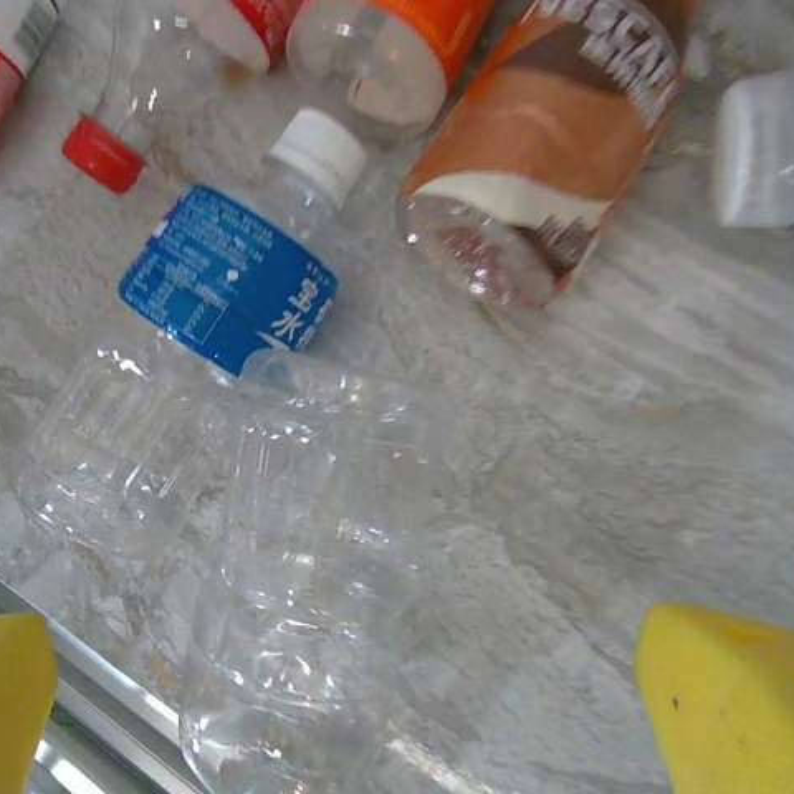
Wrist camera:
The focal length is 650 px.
If something is placed just right of the brown bottle at pixel <551, 149> in the picture, is it on the side of the brown bottle at pixel <551, 149> that faces the blue-labelled bottle at pixel <227, 283>? Answer: No.
Does dragging the loose red cap at pixel <105, 151> rightward take it away from the middle of the image? Answer: No.
Which of the blue-labelled bottle at pixel <227, 283> or the brown bottle at pixel <551, 149> survives longer if the picture is cropped downward from its top? Answer: The blue-labelled bottle.
Does the brown bottle at pixel <551, 149> fail to be farther from the lens than the loose red cap at pixel <105, 151>? Answer: Yes.
To place a cup beside the loose red cap at pixel <105, 151> on the side away from the brown bottle at pixel <551, 149>, should it go right or left of the loose red cap at pixel <105, 151> in the image? Answer: Left.
Moving straight from the camera at a steady speed, which of the loose red cap at pixel <105, 151> or the brown bottle at pixel <551, 149> would be reached sooner? Answer: The brown bottle.
